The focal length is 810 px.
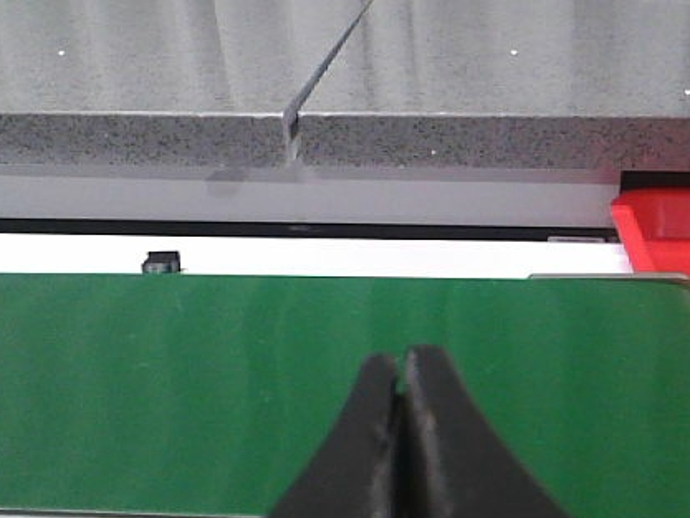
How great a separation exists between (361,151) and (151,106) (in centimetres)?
14.9

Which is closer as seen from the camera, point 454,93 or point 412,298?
point 412,298

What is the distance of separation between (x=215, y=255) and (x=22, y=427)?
0.271 metres

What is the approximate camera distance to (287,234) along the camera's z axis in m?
0.594

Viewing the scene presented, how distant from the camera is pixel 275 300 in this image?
0.376 metres

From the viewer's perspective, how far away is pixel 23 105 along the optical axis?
1.898ft

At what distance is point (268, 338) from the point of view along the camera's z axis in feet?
1.149

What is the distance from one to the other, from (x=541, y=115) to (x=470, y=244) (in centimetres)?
10.5

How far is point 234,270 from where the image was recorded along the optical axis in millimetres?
554

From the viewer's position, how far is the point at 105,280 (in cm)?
40.2

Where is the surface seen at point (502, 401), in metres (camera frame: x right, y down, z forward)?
(0.059, 0.053, 0.306)

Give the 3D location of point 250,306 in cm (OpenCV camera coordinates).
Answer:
(-4.2, 2.1, 37.3)

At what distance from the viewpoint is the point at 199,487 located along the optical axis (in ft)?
0.915

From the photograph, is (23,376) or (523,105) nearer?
(23,376)

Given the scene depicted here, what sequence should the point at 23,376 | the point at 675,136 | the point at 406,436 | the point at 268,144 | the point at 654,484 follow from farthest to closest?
the point at 268,144
the point at 675,136
the point at 23,376
the point at 654,484
the point at 406,436

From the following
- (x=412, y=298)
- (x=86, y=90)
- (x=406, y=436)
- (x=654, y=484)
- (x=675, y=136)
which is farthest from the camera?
(x=86, y=90)

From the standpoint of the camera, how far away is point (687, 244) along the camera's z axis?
1.765 ft

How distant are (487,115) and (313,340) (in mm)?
237

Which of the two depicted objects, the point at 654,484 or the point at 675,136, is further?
the point at 675,136

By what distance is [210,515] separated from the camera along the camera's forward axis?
269 mm

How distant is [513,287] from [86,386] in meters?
0.186

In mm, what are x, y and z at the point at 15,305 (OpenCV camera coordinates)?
(-149, 20, 387)

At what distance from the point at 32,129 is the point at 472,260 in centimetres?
31.3
